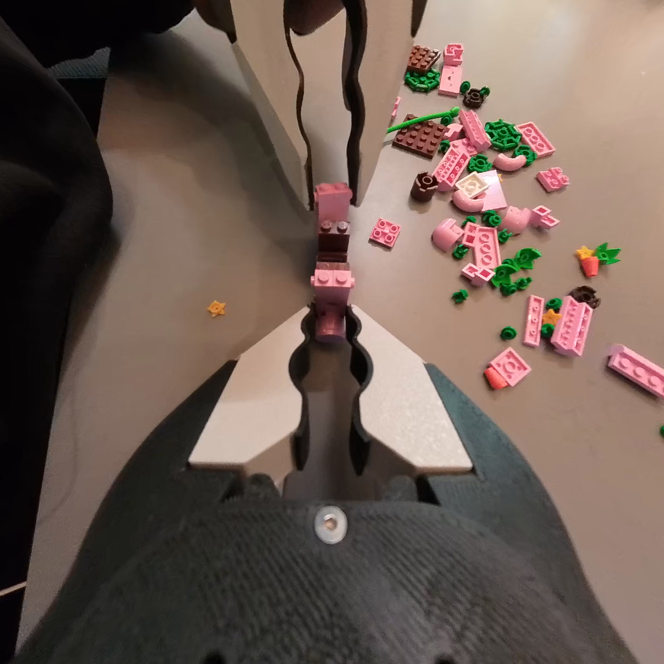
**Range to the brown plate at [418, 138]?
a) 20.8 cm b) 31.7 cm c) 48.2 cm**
a)

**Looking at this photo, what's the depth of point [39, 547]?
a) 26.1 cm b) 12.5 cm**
b)

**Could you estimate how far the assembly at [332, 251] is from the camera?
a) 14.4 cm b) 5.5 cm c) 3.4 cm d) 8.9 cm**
a)

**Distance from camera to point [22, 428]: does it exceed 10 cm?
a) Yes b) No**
a)

